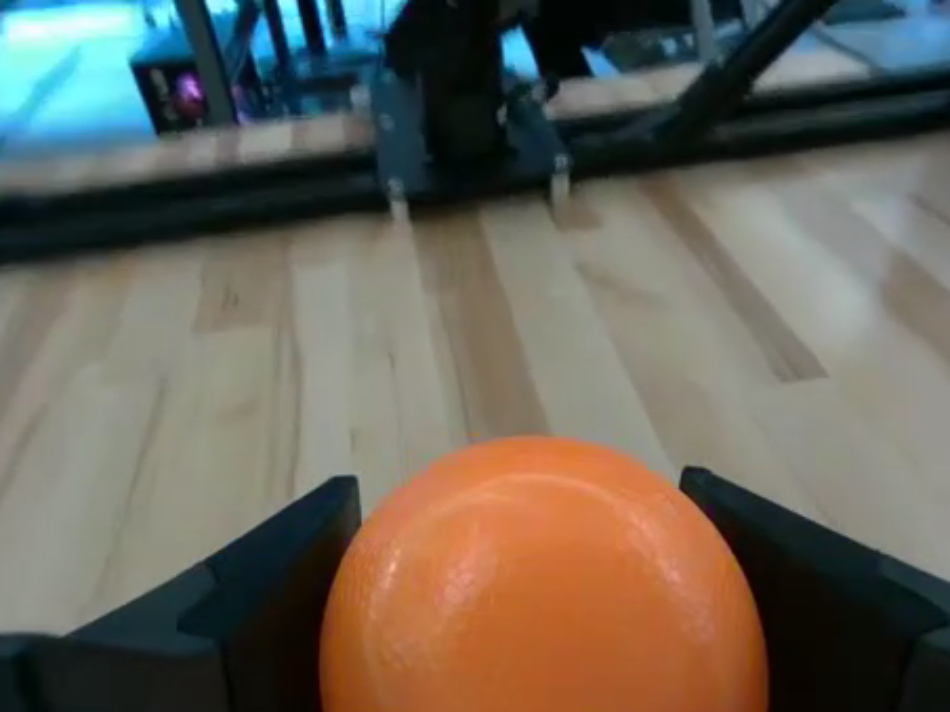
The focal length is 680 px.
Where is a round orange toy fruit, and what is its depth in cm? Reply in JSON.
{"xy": [545, 633], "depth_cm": 6.8}
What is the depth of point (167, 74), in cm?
228.2
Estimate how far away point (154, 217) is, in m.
0.46
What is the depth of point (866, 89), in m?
0.50
